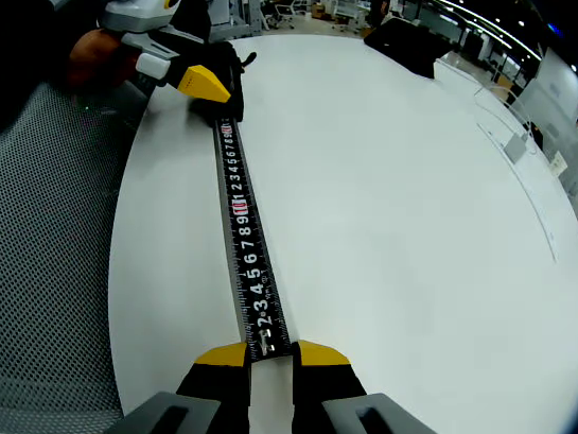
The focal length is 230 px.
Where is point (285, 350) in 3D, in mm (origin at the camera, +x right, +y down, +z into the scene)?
(-1, 69, 101)

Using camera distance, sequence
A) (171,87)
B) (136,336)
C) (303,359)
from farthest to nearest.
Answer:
(171,87)
(136,336)
(303,359)

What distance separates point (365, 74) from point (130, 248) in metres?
0.415

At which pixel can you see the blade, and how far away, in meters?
(247,249), 0.141 meters

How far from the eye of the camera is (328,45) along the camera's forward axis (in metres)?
0.408

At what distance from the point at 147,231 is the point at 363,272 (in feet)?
0.544

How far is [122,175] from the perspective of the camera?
0.665 feet

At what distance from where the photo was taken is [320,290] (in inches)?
5.47

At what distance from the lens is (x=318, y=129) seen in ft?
0.722

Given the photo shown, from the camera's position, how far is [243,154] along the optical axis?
0.191 meters

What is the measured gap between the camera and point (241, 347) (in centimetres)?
8.9

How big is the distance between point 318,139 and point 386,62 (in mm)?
382

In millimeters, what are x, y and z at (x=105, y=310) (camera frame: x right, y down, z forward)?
(-154, 77, 130)

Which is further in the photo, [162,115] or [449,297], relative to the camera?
[162,115]

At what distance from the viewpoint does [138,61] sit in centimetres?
14.8

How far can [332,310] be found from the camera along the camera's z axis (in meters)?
0.133

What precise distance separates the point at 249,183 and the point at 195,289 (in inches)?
3.57

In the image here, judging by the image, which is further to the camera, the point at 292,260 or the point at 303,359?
the point at 292,260
